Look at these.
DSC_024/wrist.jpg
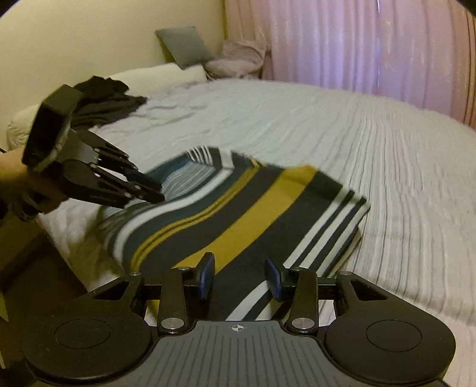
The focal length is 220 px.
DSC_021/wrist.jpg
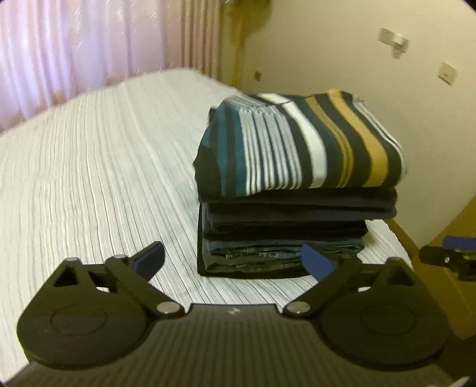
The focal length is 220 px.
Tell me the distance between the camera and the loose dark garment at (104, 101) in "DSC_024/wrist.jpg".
Looks like 2.4 ft.
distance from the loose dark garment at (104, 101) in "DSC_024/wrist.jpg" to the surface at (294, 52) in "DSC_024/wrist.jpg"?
They're about 5.6 ft apart.
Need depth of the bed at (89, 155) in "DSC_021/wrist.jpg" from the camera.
Roughly 2.0 ft from the viewpoint.
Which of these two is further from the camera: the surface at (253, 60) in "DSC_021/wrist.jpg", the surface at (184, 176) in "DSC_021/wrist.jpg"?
The surface at (253, 60) in "DSC_021/wrist.jpg" is further.
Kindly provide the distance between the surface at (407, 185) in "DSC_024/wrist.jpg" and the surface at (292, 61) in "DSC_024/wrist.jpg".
Somewhere around 6.2 ft.
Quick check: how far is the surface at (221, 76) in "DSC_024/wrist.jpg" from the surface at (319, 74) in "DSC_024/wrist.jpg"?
I'd say 2.9 ft.
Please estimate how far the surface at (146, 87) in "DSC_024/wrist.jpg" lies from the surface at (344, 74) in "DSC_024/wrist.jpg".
5.2 ft
